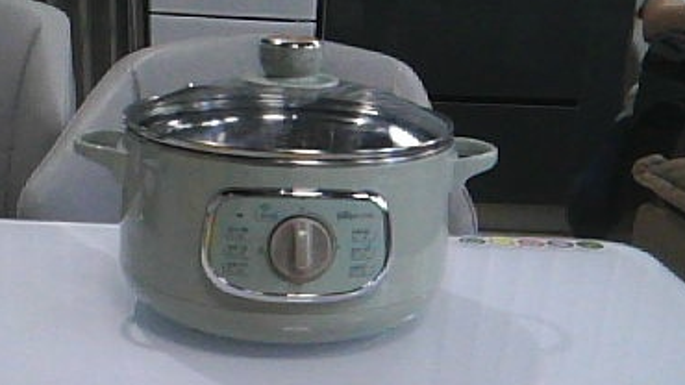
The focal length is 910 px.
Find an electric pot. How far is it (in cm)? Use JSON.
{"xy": [289, 191], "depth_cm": 56.6}
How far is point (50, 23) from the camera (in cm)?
144.2
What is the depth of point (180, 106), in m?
0.65
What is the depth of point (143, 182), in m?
0.61
